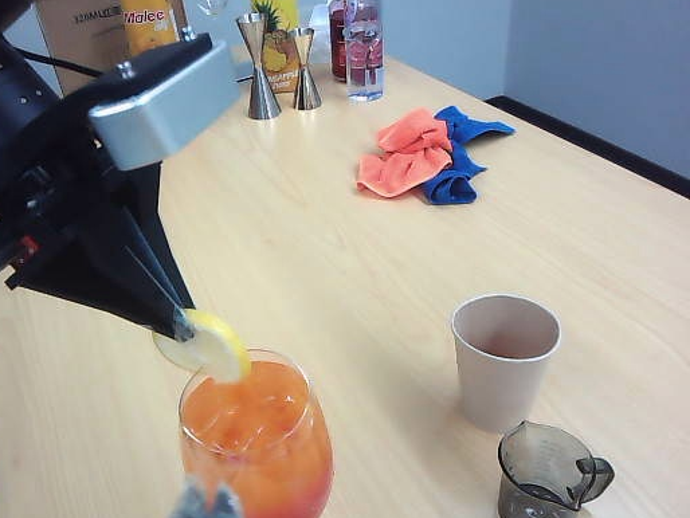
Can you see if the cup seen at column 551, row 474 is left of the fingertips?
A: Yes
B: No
B
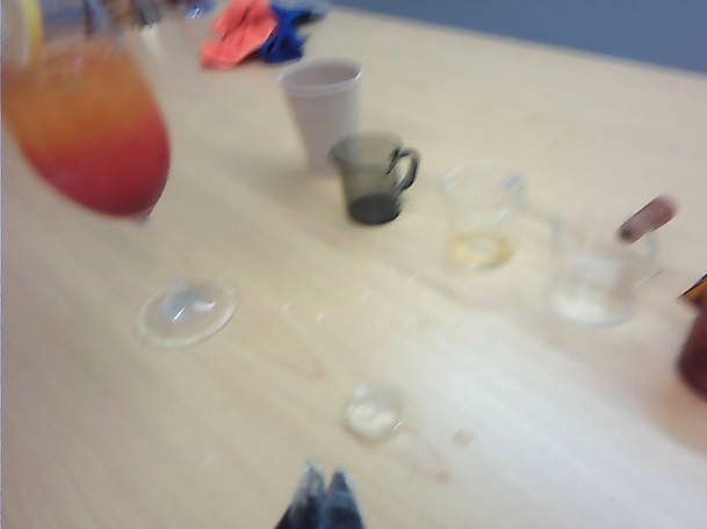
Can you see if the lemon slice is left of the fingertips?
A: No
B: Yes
B
